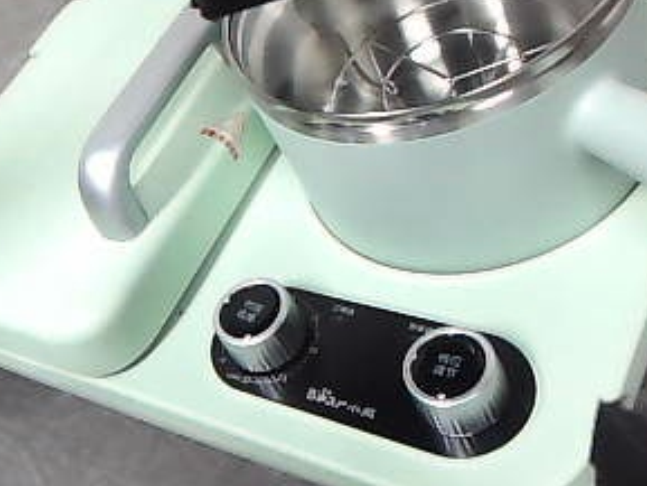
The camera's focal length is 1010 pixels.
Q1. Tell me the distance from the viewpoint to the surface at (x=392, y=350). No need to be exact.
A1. The camera is 0.39 metres from the surface at (x=392, y=350).

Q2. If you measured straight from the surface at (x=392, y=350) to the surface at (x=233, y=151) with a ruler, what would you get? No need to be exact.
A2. 0.13 metres or so.

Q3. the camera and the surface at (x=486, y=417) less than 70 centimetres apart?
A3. Yes

